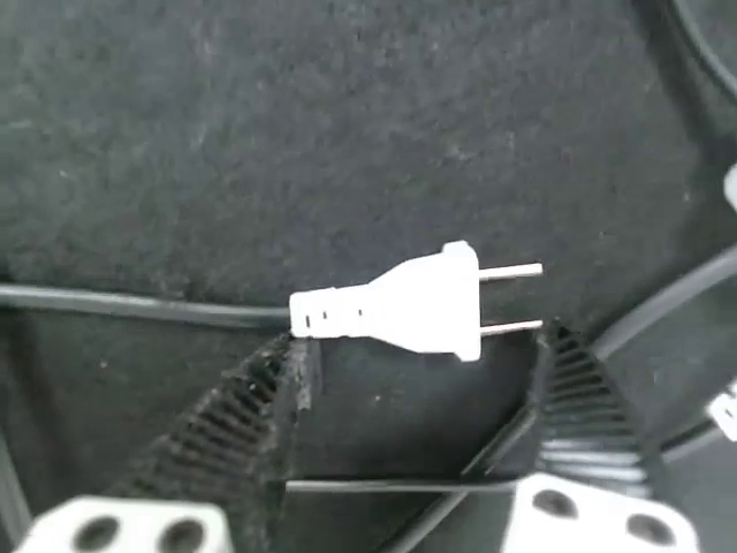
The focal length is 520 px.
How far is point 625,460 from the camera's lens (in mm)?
79

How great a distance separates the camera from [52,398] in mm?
111

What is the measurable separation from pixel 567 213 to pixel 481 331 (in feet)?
0.106

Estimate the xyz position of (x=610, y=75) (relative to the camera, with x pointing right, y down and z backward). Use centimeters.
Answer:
(5.1, -4.0, -10.8)

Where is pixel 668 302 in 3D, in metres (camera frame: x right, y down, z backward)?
(0.073, 0.008, -0.125)

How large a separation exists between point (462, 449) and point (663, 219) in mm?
72

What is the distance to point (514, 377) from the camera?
4.95 inches

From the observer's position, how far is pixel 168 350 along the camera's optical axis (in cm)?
11.2

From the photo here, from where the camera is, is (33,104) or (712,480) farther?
(712,480)

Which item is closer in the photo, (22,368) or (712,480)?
(22,368)

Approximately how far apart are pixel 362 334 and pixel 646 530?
0.188 ft

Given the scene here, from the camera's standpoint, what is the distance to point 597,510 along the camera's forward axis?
0.072 m

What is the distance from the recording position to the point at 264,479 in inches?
3.40

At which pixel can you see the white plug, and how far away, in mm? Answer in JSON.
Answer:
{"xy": [397, 305], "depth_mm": 105}

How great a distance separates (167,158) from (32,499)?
0.083 m

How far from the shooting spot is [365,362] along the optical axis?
119mm

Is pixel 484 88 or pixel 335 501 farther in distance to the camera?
pixel 335 501

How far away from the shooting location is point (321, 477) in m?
0.126
